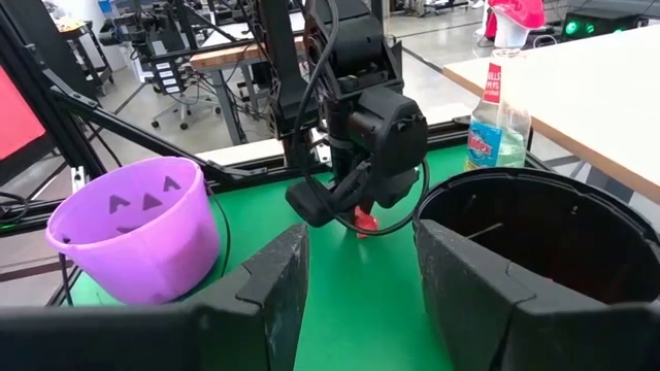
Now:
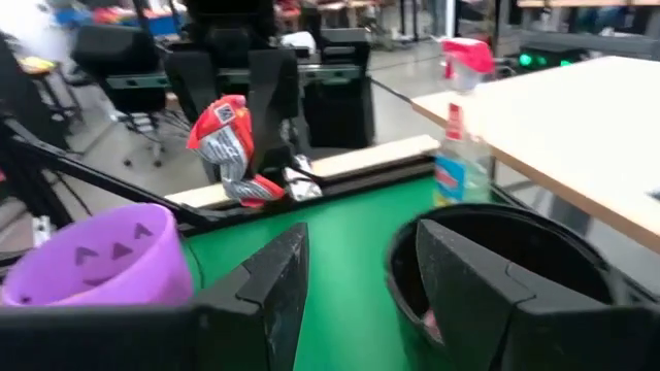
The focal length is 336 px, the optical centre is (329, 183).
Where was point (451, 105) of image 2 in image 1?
[491, 65]
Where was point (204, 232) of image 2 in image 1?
[231, 189]
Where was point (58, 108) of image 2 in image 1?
[89, 68]
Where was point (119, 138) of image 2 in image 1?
[147, 100]
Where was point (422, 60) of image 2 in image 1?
[455, 26]
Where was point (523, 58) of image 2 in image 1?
[569, 25]
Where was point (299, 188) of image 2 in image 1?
[324, 150]
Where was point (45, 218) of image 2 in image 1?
[81, 169]
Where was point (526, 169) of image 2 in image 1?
[565, 140]
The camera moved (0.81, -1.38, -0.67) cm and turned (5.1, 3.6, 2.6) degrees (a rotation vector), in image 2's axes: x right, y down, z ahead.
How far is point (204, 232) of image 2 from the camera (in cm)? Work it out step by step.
In image 1: (231, 189)
Lens distortion: small
With the camera's turn undone = (231, 189) rotated by (-5.1, -3.6, -2.6) degrees = (208, 225)
Disparity in y = 225 - 232 = -7 px, too small to triangulate
Depth by eye: about 61.3 cm
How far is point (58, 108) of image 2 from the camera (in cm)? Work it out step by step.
In image 1: (89, 68)
Lens distortion: small
With the camera's turn undone = (89, 68) rotated by (-5.1, -3.6, -2.6) degrees = (58, 107)
Disparity in y = 107 - 108 = -1 px, too small to triangulate
Depth by eye: about 374.3 cm
